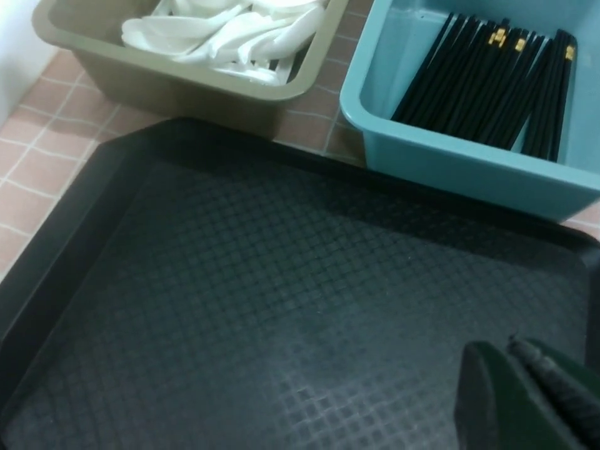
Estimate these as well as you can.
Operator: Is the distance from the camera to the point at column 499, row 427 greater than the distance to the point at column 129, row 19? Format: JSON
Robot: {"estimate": false}
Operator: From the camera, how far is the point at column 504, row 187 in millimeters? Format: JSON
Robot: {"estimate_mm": 435}
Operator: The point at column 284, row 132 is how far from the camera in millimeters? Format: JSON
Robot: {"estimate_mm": 513}
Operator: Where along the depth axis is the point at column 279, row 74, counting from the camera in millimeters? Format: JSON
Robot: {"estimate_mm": 508}
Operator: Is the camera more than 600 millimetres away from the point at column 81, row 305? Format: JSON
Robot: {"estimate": false}
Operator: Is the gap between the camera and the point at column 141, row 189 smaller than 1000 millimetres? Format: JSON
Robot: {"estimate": true}
